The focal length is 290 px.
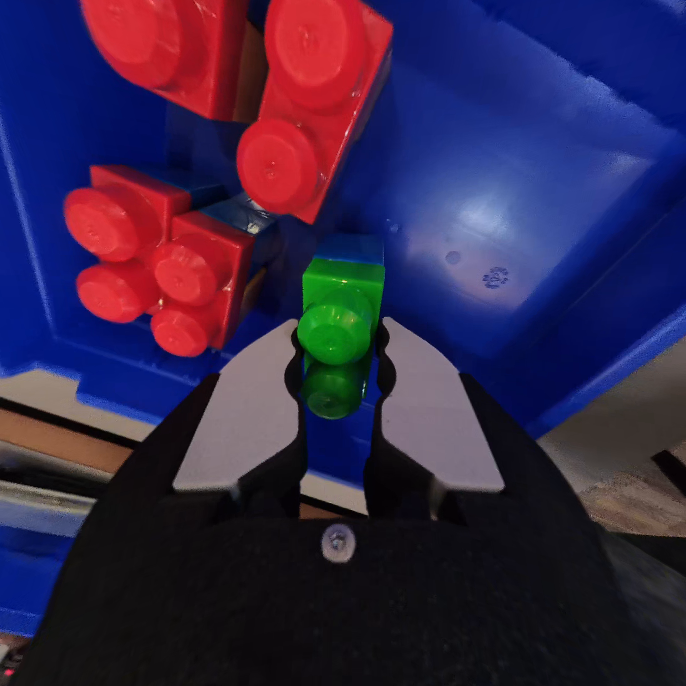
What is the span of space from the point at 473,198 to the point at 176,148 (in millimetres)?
166

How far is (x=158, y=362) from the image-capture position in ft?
0.50

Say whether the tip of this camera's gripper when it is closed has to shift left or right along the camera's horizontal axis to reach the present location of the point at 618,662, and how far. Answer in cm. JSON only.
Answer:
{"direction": "right", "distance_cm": 3.9}

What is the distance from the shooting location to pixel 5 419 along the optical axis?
1.043 ft

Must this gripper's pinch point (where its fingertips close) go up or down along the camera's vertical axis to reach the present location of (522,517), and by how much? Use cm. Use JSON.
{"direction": "down", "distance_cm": 4.4}

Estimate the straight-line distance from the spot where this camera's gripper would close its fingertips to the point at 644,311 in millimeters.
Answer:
157

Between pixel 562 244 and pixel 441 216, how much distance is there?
0.239 feet

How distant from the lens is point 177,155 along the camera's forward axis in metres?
0.16

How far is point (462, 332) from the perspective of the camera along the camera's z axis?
0.21 meters

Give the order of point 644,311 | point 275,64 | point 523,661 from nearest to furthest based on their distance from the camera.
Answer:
point 523,661 < point 275,64 < point 644,311

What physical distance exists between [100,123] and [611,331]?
0.873ft

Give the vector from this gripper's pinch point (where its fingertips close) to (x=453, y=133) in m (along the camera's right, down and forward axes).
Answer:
(0.056, -0.095, 0.000)

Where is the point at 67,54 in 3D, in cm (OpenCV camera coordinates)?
(-9.5, -10.0, 9.9)

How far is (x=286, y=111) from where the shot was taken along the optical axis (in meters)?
0.10

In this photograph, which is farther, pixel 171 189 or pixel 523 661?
pixel 171 189

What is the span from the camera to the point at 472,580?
0.146 ft

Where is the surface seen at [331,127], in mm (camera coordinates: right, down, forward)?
(-4, -75, 100)

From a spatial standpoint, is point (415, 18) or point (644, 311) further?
point (644, 311)

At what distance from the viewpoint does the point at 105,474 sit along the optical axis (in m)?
0.33

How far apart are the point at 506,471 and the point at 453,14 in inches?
6.92

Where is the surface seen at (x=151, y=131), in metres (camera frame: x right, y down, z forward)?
(-0.095, -0.105, 0.143)

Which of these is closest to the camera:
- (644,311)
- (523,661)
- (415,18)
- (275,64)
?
(523,661)

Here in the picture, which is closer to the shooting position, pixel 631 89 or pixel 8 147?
pixel 8 147

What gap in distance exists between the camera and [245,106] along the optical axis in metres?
0.12

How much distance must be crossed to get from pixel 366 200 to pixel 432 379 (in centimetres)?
12.1

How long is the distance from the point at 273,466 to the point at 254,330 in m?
0.14

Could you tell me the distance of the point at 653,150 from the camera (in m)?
0.14
